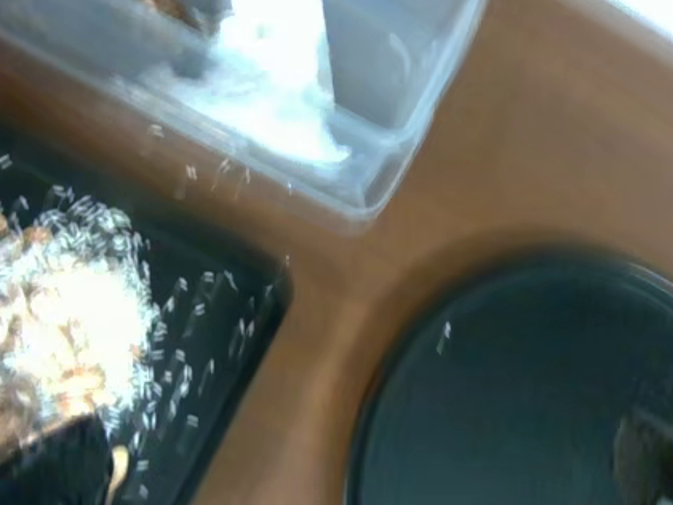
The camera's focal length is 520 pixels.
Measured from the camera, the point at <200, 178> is 0.383m away.
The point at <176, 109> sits 0.382m from the camera.
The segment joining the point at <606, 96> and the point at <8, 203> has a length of 0.514m.
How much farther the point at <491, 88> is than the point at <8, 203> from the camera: 0.120m.
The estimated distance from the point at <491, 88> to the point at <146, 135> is 0.298m.
